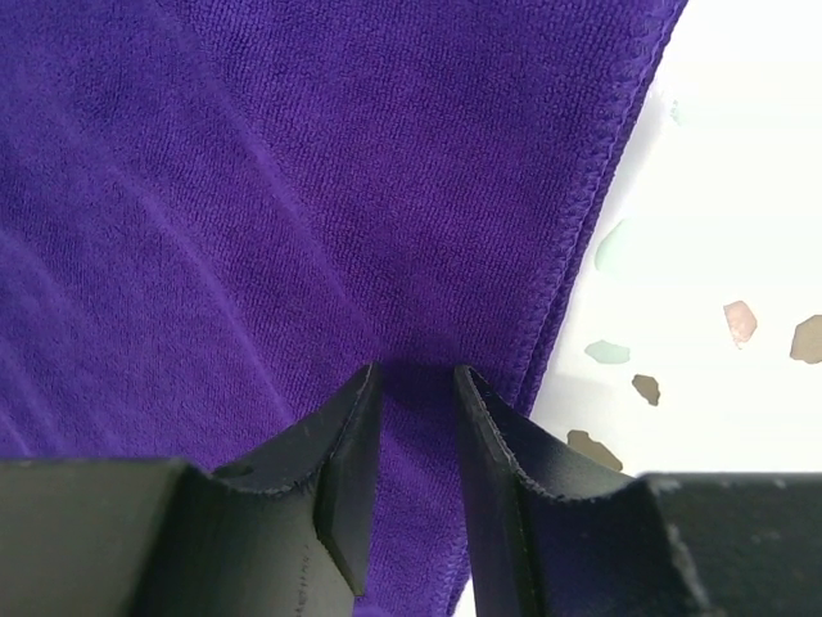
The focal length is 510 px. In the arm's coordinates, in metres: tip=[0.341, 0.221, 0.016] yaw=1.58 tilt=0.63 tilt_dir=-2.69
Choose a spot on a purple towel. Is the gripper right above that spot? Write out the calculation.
Purple towel: at (263, 198)
Going straight down, the gripper lands at: (419, 373)
Gap right in the picture ≈ -0.047 m
Gap up in the picture ≈ 0.050 m
Picture right, in the arm's axes = (cos(yaw), sin(yaw)) = (cos(1.58), sin(1.58)) = (-0.009, 1.000)
Picture up, in the arm's axes = (-sin(yaw), cos(yaw)) = (-1.000, -0.009)
Move = gap right · picture right + gap up · picture up = -0.047 · (-0.009, 1.000) + 0.050 · (-1.000, -0.009) = (-0.050, -0.047) m
New position = tip + move = (0.341, 0.221) + (-0.050, -0.047) = (0.291, 0.174) m
Distance to move = √((-0.050)² + (-0.047)²) = 0.069 m
Lined up (within 0.02 m)? 0.069 ≥ 0.02, so no
